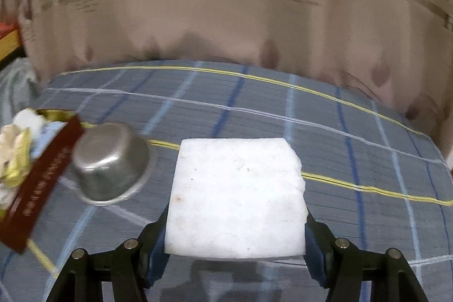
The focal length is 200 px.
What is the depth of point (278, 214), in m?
0.091
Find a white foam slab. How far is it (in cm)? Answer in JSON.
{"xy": [237, 195], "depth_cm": 9.7}
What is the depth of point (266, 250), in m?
0.082
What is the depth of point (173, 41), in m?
0.389
